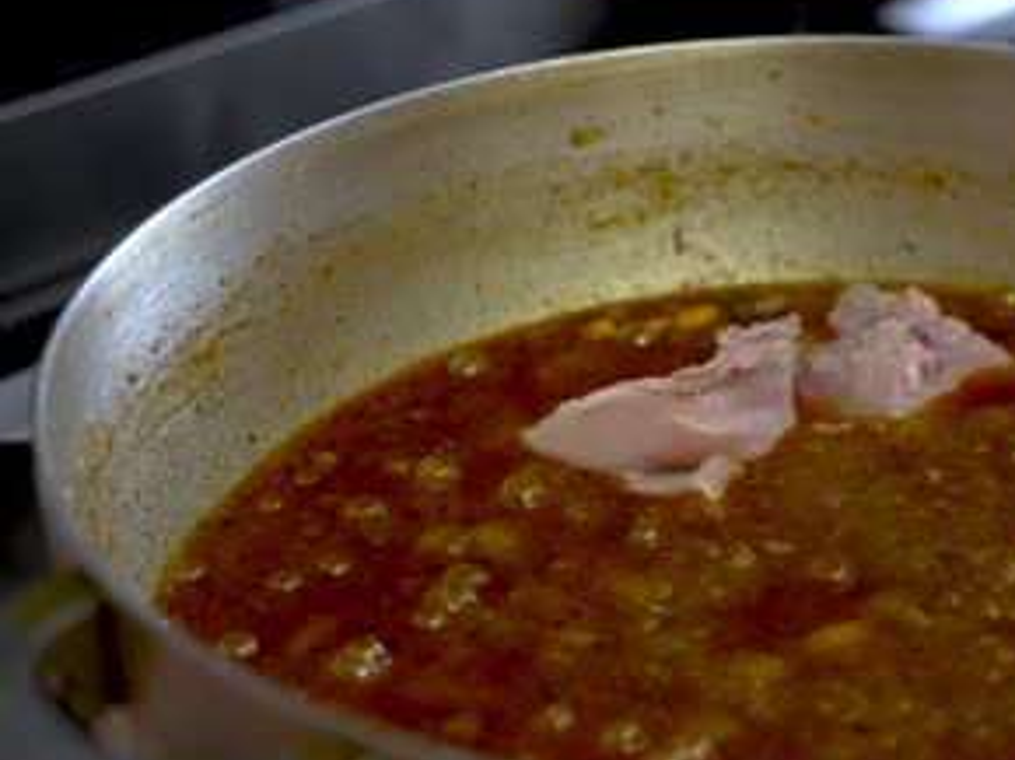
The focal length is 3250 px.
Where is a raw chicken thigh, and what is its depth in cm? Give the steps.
Pixel: (684, 415)
Edge pixels: (540, 453), (792, 380)
Size in the image = sqrt((792 - 540)^2 + (453 - 380)^2) = 262 px
Physical size: about 7.9 cm
Distance from the camera = focal length * physical size / size in the image = 3250 * 7.9 / 262 = 98.0 cm
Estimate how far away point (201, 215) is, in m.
0.941
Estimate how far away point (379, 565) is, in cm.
92.2
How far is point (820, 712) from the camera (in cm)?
84.9
